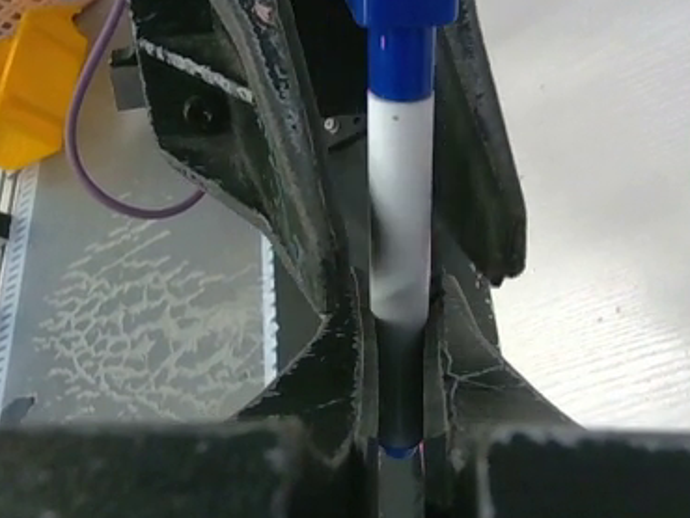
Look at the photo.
Distance of point <286, 386> from the lens? In m, please.
=> 0.090 metres
Distance of point <651, 101> from the lens? In m, please.
=> 0.378 metres
Distance of point <187, 293> from the lens? In m, please.
=> 0.584 metres
Distance of point <254, 153> from the lens? In m, please.
=> 0.129 metres
Distance of point <575, 228> from the lens? In m, please.
=> 0.387 metres
Distance of point <187, 274> from the lens? In m, please.
=> 0.591 metres
